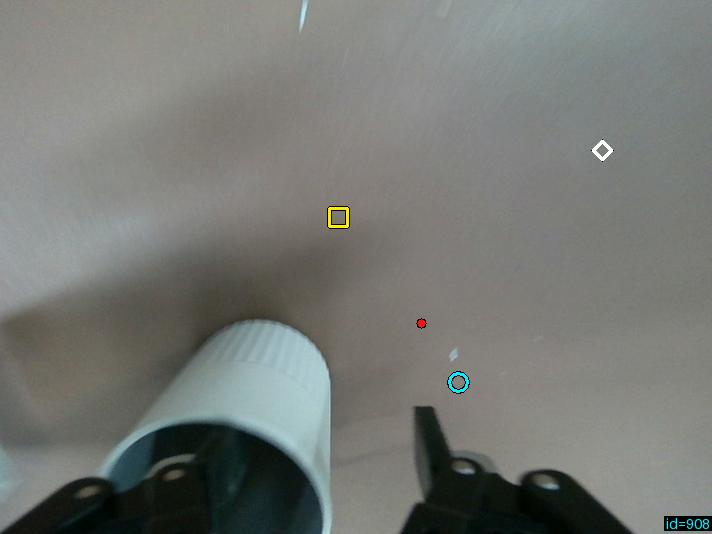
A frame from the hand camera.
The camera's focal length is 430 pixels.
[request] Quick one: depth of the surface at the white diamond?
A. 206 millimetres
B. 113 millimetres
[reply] A. 206 millimetres
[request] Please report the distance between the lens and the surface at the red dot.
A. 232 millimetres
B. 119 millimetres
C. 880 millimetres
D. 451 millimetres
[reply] A. 232 millimetres
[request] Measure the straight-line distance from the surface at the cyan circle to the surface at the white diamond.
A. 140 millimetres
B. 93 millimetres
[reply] A. 140 millimetres
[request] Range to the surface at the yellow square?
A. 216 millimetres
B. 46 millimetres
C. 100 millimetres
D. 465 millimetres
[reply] A. 216 millimetres
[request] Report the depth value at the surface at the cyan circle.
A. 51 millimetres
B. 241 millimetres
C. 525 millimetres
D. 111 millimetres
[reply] B. 241 millimetres
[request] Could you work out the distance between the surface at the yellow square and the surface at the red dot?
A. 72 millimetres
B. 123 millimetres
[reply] A. 72 millimetres
